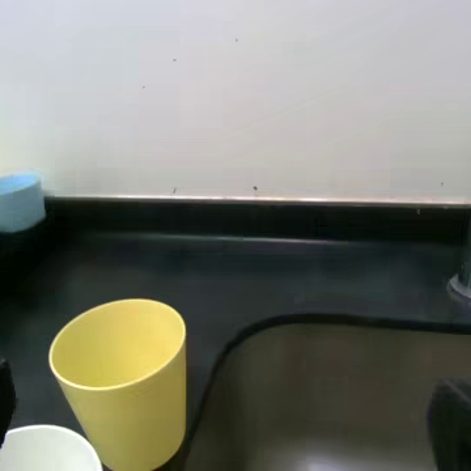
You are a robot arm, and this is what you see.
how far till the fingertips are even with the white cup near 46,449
3.8 inches.
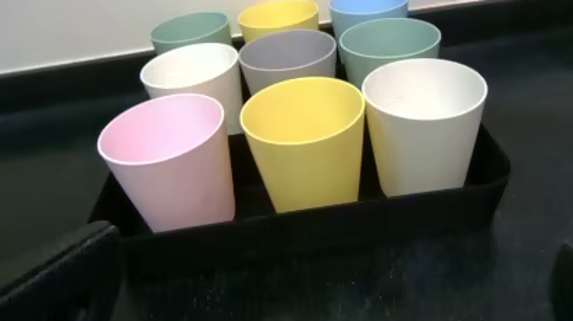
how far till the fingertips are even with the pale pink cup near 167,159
5.0 inches.
